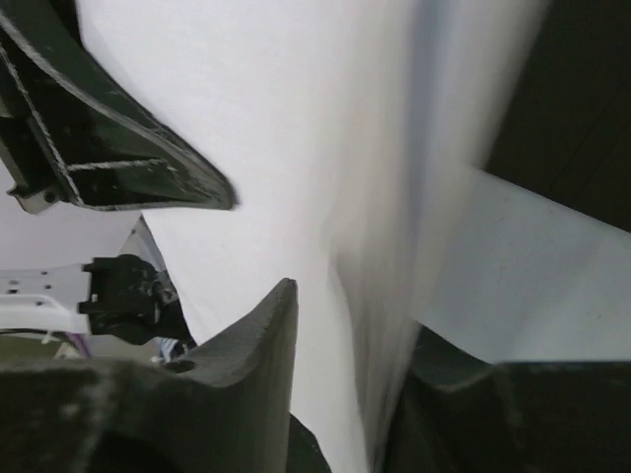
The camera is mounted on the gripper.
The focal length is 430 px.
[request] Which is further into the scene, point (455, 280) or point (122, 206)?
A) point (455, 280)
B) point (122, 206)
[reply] A)
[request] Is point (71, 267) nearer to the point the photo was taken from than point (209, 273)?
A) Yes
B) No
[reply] B)
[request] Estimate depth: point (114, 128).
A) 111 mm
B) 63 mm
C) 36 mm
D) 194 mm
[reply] D)
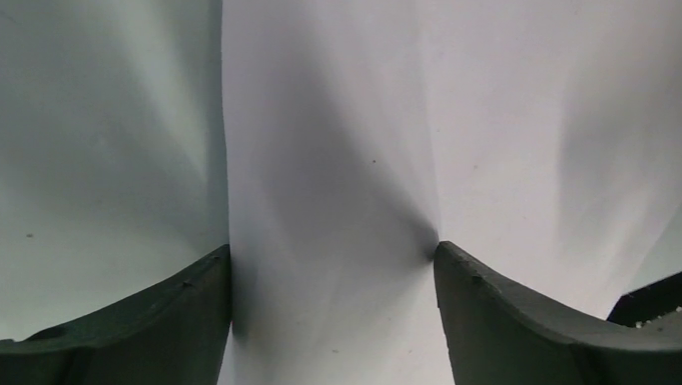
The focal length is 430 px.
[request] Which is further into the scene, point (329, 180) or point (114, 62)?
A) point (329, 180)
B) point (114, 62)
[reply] A)
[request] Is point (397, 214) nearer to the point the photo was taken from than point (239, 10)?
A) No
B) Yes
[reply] A)
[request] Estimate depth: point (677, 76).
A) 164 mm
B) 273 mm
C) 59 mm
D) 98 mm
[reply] A)
